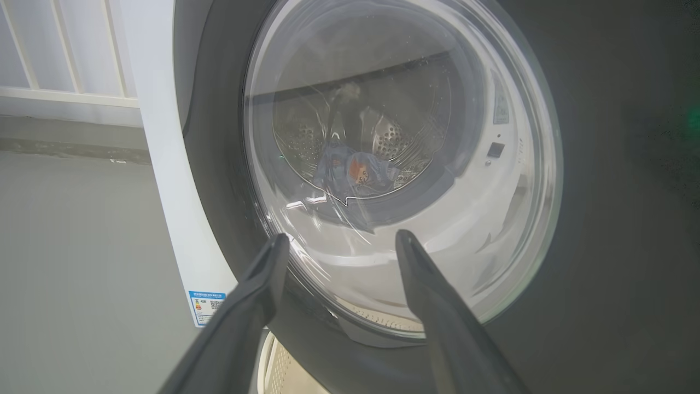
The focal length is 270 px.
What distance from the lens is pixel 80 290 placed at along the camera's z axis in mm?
595

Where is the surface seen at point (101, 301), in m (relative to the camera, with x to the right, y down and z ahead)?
(-0.554, 0.245, 0.580)

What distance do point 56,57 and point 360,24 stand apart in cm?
121.3

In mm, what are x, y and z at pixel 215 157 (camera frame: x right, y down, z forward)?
(-164, -41, 329)

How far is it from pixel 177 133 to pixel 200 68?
4.30 inches

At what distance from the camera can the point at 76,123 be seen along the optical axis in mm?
1047

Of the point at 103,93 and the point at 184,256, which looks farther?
the point at 103,93

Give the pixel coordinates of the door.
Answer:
(601, 218)

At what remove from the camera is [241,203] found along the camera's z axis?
0.356 metres

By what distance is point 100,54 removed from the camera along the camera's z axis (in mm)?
885

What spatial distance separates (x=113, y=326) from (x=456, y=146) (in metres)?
0.757

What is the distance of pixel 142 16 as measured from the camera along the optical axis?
27.7 centimetres

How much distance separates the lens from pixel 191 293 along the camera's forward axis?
0.494 metres

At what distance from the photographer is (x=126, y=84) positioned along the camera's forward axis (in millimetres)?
947

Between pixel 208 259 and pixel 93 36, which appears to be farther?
pixel 93 36

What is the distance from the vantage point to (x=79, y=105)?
1.009m

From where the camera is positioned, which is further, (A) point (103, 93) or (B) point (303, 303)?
(A) point (103, 93)
